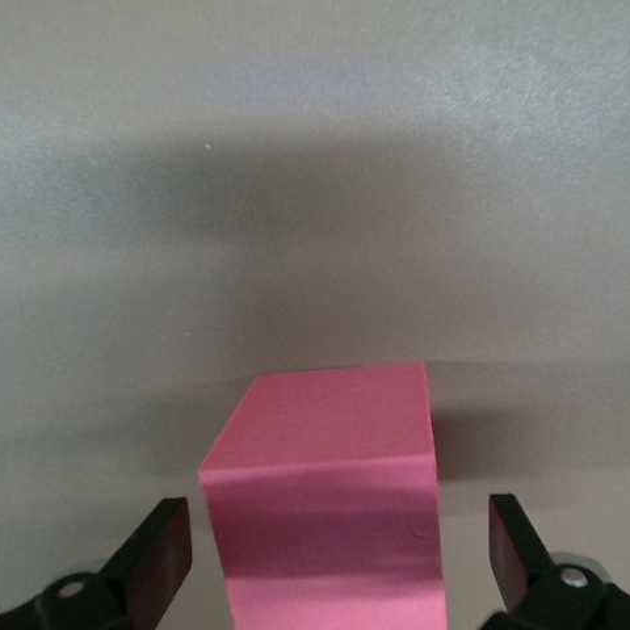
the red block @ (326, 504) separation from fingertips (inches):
1.8
